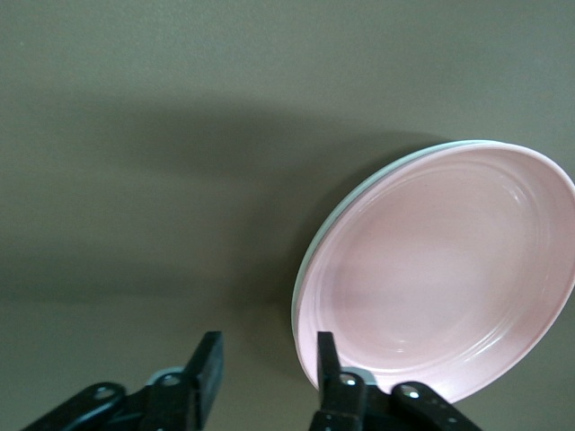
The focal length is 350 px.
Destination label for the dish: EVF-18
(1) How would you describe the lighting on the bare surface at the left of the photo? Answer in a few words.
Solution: Dim, with soft shadows
(2) What distance is the spot at (436, 269) from the camera at? (Unit: mm)
Solution: 235 mm.
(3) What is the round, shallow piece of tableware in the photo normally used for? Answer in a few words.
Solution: Holding or serving food
(4) how far pixel (249, 14) from pixel (131, 353)
(Unit: mm)
Solution: 207 mm.
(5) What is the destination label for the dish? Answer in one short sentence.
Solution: The destination label for the dish is EVF-18.
(6) What distance is there between the spot at (436, 269) and pixel (541, 35)? (Unit: mm)
Solution: 151 mm.
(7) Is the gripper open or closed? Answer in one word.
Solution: Open
